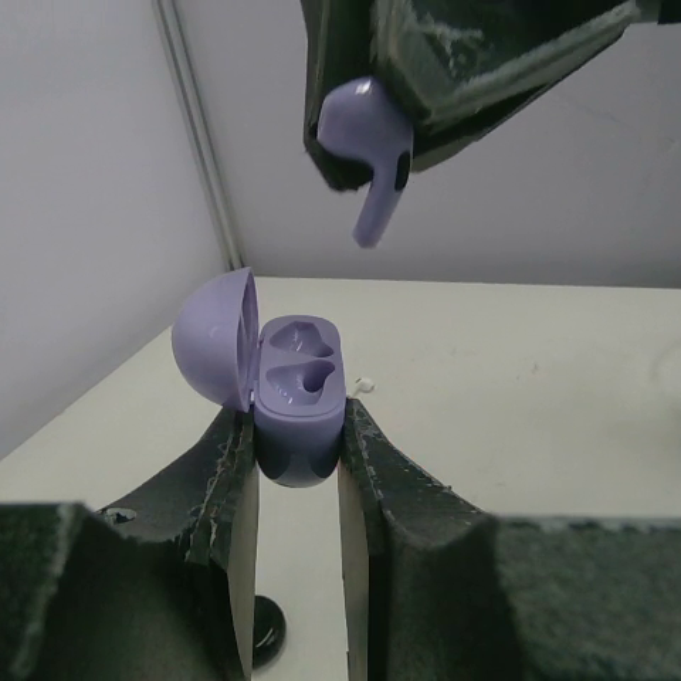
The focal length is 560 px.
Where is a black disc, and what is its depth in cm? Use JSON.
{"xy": [266, 630], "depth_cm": 37.0}
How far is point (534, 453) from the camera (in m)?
0.48
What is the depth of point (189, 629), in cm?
6.2
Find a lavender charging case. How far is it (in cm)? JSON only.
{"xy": [294, 385], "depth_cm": 12.6}
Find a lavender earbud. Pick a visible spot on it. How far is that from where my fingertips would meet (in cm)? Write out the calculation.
Where the fingertips would meet: at (301, 413), depth ≈ 14.9 cm
Lavender earbud: at (365, 149), depth ≈ 9.9 cm
Forward = object depth − fingertip depth = 9.9 − 14.9 = -5.0 cm
Right of the fingertips ≈ 1.1 cm
Down from the fingertips ≈ -5.3 cm
Straight-line distance = √(forward² + right² + down²) = √((-5.0)² + 1.1² + (-5.3)²) = 7.4 cm
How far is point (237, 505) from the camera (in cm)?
8.5
